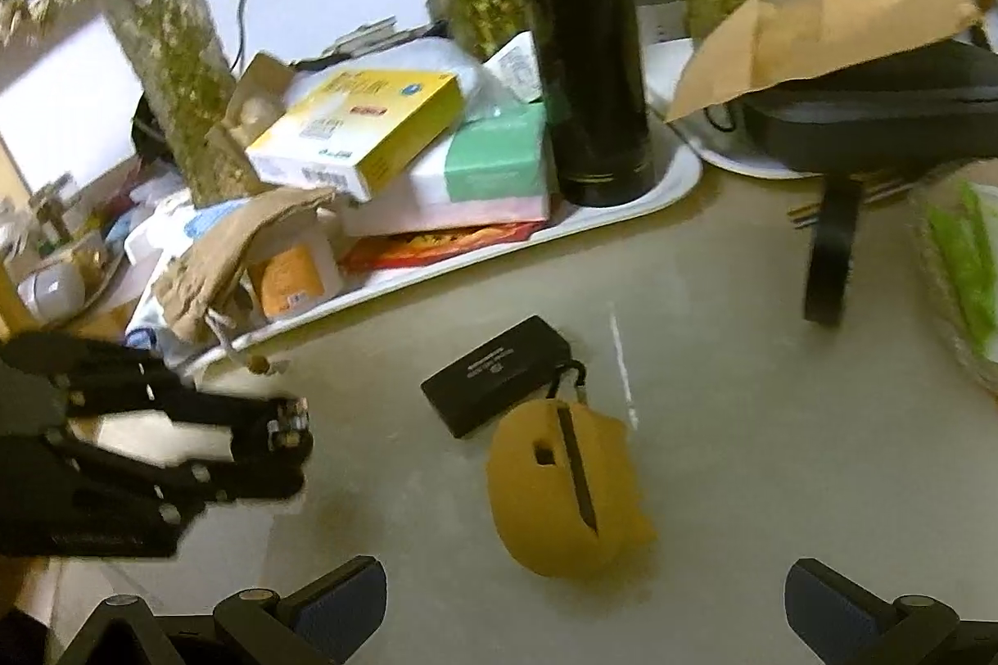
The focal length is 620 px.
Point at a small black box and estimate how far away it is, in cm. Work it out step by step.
Position in the image: (489, 380)
Opposite edges: (437, 412), (561, 336)
Span in the image = sqrt((561 - 437)**2 + (412 - 336)**2) = 145 px
True span ~ 6.8 cm
Distance = focal length * true span / span in the image = 620 * 6.8 / 145 = 29.1 cm
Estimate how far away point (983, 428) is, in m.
0.235
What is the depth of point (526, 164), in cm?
33.0
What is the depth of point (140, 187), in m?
0.615
